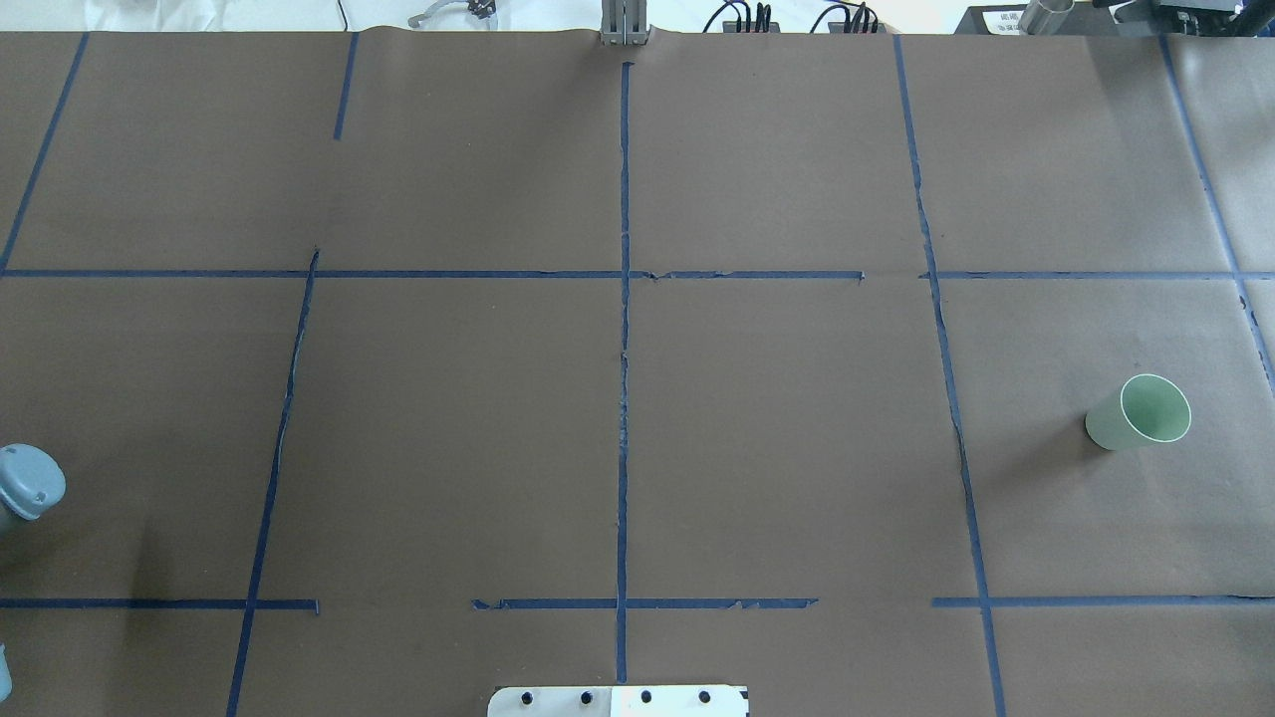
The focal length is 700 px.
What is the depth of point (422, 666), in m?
0.733
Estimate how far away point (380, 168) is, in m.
0.947
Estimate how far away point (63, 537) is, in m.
0.769
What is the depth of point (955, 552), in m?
0.780
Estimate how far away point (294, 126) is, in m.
0.975
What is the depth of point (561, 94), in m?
0.995
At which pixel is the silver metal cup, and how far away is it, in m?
(1040, 17), 1.075 m
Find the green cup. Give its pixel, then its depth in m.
(1150, 407), 0.797 m
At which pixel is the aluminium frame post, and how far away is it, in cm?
(623, 22), 99.1 cm
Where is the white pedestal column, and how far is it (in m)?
(565, 700), 0.708 m
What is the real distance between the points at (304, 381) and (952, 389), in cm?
78.9
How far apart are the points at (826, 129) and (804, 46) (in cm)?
15.0
